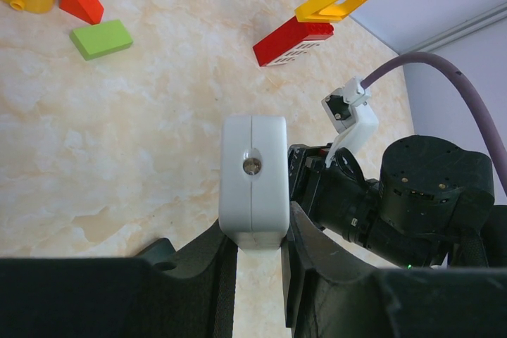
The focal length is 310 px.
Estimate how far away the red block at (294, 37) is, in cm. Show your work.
Real size ≈ 10.1 cm
Edges: (258, 62), (318, 22)
Size in the image = √((318 - 258)² + (62 - 22)²) = 72 px
Depth = focal length · real size / size in the image = 310 · 10.1 / 72 = 43.5 cm
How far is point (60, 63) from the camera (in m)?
0.274
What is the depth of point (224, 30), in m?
0.423
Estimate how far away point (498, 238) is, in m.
0.224
